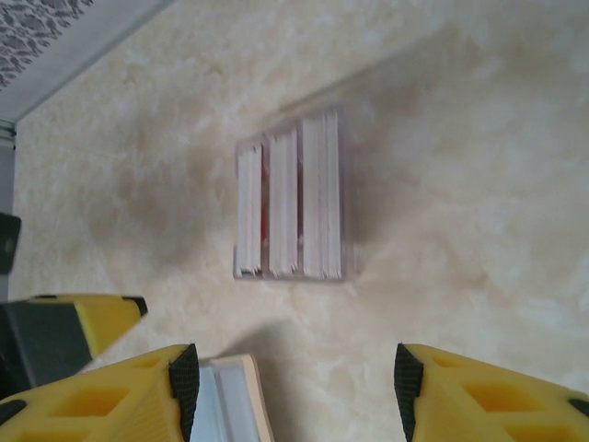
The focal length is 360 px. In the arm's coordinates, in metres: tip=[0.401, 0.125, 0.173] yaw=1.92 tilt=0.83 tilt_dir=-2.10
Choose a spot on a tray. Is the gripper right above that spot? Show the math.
Tray: pixel (293, 207)
Spot straight below the gripper: (444, 314)
Error right in the picture ~ -0.066 m
Error up in the picture ~ 0.064 m
Picture right, in the arm's axes = (cos(yaw), sin(yaw)) = (cos(1.92), sin(1.92)) = (-0.342, 0.940)
Picture up, in the arm's axes = (-sin(yaw), cos(yaw)) = (-0.940, -0.342)
Move = error right * picture right + error up * picture up = -0.066 * (-0.342, 0.940) + 0.064 * (-0.940, -0.342) = (-0.038, -0.084) m
New position = tip + move = (0.401, 0.125) + (-0.038, -0.084) = (0.363, 0.041) m
Distance to move = sqrt((-0.038)**2 + (-0.084)**2) = 0.092 m
Lined up (within 0.02 m)? 0.092 >= 0.02, so no
